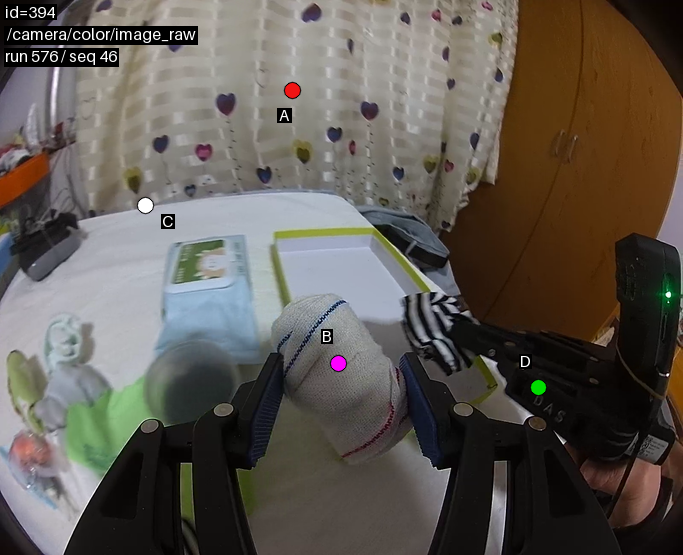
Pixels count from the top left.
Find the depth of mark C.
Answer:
0.514 meters.
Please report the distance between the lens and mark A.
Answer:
0.537 meters.
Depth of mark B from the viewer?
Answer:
0.101 meters.
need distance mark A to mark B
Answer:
0.716 meters.
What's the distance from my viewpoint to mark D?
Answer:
0.088 meters.
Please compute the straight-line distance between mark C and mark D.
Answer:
0.771 meters.
